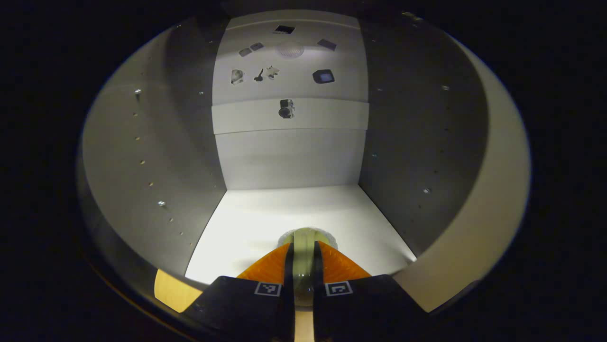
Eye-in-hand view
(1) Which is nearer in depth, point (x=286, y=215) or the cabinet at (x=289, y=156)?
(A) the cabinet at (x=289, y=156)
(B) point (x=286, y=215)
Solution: B
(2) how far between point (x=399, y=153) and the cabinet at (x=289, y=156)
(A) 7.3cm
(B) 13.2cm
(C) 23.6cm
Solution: C
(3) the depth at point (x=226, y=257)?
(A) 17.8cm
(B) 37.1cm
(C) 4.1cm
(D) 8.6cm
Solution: A
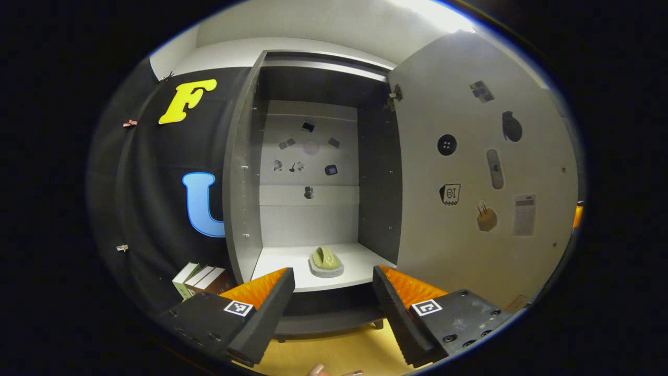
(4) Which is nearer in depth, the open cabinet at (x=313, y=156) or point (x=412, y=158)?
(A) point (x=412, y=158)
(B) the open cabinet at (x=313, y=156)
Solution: A
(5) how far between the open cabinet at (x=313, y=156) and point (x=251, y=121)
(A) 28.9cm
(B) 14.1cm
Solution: A
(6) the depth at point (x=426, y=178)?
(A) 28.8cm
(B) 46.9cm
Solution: A
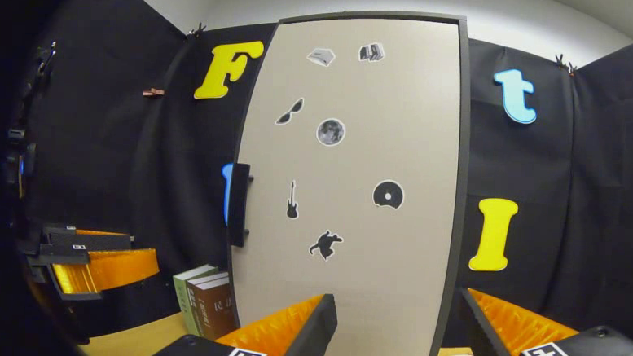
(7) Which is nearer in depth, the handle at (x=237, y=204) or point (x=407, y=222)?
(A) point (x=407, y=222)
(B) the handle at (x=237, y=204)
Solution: A
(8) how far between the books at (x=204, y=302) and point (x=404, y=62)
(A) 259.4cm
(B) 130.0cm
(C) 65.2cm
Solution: C
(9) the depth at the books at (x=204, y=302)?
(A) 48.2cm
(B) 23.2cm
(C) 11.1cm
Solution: A
